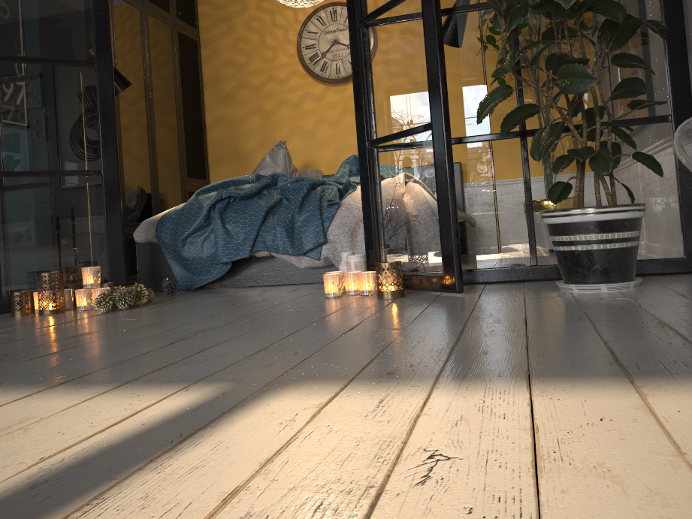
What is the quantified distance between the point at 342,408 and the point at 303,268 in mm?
2619

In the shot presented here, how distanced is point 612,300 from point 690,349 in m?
0.83

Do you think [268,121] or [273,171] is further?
[268,121]

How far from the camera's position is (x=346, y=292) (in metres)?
2.82

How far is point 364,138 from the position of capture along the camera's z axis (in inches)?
118

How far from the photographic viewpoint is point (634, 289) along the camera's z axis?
91.4 inches

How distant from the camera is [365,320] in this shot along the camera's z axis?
204cm

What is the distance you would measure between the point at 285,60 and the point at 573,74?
4.09 m

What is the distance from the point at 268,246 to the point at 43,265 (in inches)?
43.3

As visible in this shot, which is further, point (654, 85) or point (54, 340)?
point (654, 85)

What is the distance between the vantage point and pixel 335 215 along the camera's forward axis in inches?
137

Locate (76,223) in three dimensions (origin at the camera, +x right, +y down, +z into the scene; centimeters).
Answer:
(-133, -18, 325)

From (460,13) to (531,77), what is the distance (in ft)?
1.41

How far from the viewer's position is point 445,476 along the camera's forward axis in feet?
2.45

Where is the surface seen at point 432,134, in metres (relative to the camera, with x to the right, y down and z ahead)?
(0.34, -0.49, 2.55)

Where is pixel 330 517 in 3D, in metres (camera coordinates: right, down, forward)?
(-0.01, 0.25, 0.67)

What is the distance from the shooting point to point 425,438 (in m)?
0.88

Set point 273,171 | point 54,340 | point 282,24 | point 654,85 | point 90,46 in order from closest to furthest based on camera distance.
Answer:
point 54,340 < point 654,85 < point 90,46 < point 273,171 < point 282,24

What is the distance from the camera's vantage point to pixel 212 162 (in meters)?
6.10

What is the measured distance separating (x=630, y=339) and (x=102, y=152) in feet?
8.89

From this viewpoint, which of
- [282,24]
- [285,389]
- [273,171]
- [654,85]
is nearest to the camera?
[285,389]

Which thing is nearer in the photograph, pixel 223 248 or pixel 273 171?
pixel 223 248

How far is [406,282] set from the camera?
2801mm
